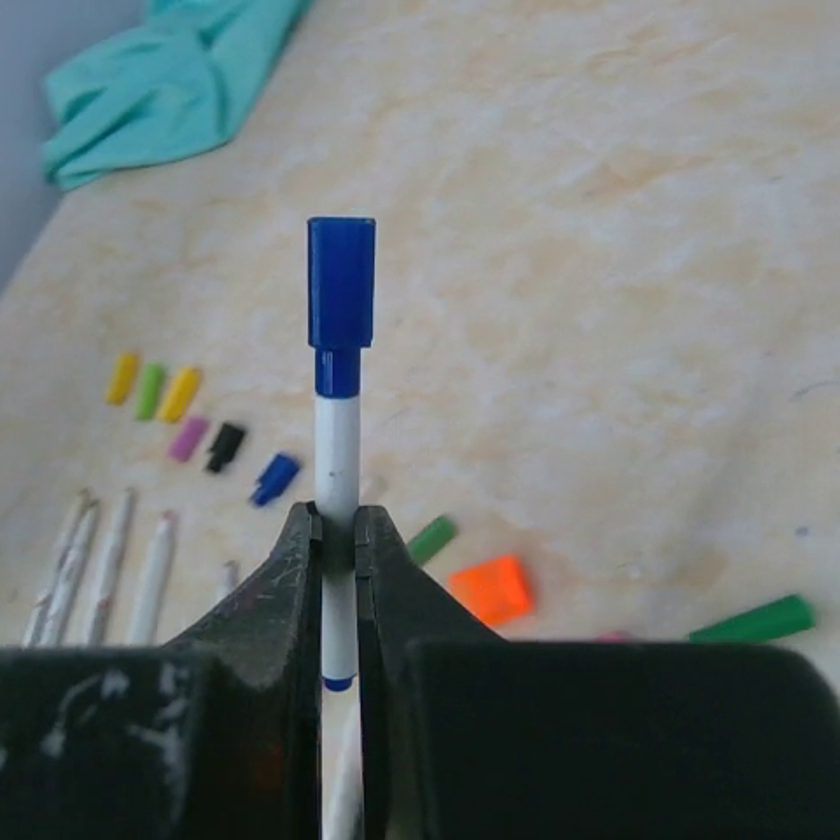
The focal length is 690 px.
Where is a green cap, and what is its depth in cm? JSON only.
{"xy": [784, 616], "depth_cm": 23.7}
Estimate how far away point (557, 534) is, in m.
0.301
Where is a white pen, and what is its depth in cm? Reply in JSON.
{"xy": [119, 525], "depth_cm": 44.3}
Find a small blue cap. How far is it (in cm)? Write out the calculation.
Position in the image: (342, 244)
Edges: (341, 217), (341, 398)
Size in pixels = 398 - 217 = 181 px
Real size ~ 3.3 cm
Depth = focal length * real size / size in pixels = 690 * 3.3 / 181 = 12.6 cm
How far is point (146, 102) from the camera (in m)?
0.621
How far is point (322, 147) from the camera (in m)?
0.501
